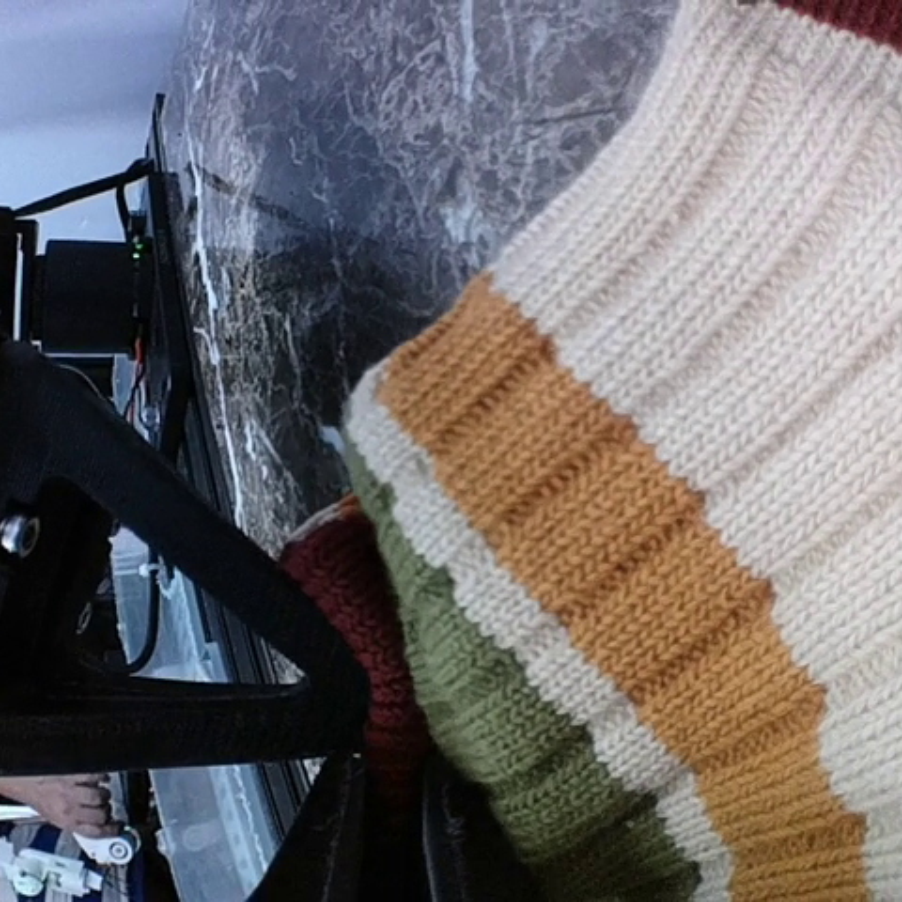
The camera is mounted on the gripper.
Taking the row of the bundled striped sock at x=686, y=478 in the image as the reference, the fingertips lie below it.
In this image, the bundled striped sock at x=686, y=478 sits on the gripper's right.
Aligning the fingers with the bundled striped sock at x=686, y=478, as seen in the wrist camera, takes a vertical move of 6.1 cm up.
